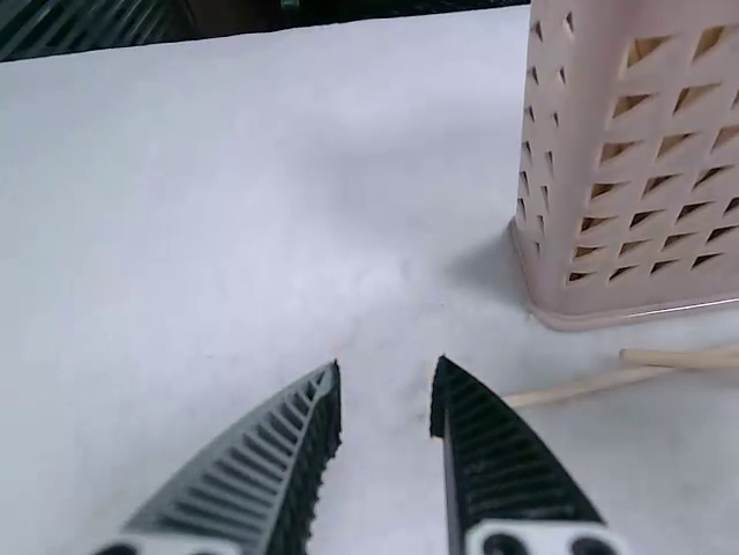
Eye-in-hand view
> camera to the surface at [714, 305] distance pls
~22.2 centimeters.
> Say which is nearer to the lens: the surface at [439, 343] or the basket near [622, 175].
The basket near [622, 175].
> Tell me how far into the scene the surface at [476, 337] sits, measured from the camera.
~22.8 centimeters.
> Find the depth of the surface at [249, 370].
~23.4 centimeters.
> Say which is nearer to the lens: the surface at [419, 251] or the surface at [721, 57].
The surface at [721, 57].
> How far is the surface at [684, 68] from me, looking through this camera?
~13.7 centimeters.
